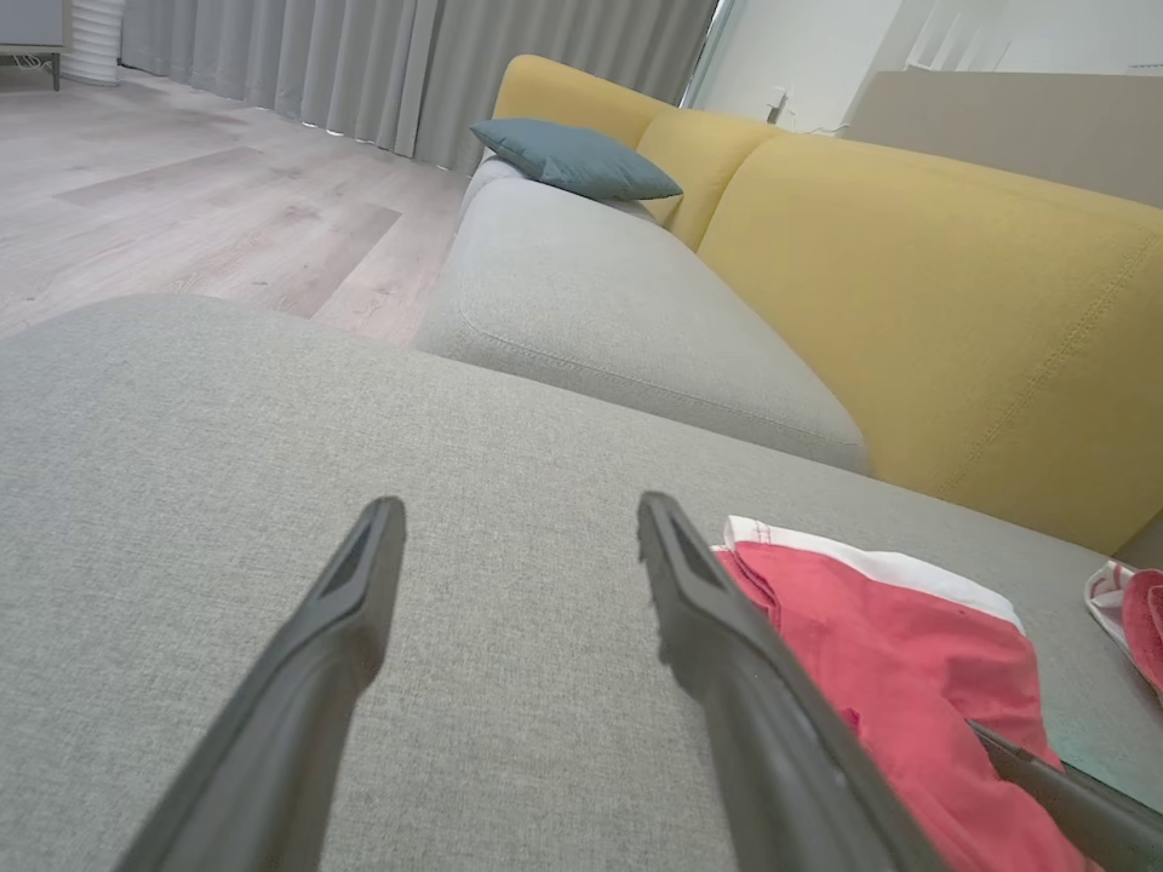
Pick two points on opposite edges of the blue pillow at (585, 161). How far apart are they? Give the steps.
Real size ≈ 66.1 cm
Edge pixels: (471, 126), (681, 192)
Size in the image = √((681 − 471)² + (192 − 126)²) = 220 px
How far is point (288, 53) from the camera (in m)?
3.19
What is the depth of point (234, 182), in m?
1.96
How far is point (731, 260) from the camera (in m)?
1.38
